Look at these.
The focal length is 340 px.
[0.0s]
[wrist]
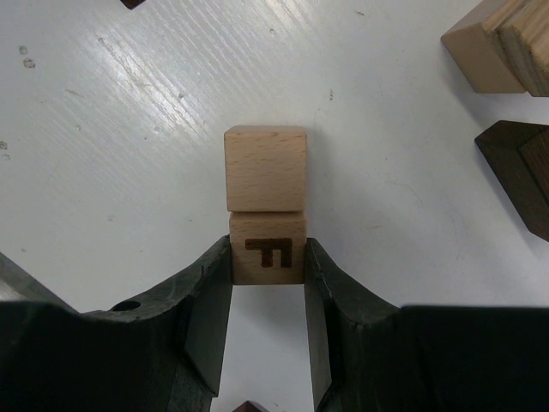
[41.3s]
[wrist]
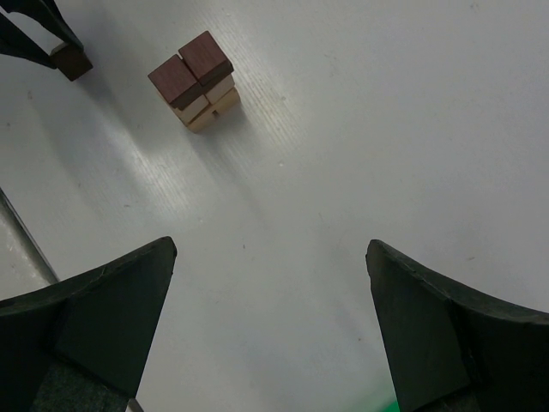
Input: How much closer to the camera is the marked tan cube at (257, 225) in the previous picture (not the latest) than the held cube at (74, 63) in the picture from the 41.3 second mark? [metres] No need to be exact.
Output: 0.22 metres
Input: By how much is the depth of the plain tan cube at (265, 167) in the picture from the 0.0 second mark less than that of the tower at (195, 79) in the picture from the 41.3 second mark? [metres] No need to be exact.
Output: 0.14 metres
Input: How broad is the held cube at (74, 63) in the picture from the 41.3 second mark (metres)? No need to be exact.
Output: 0.03 metres
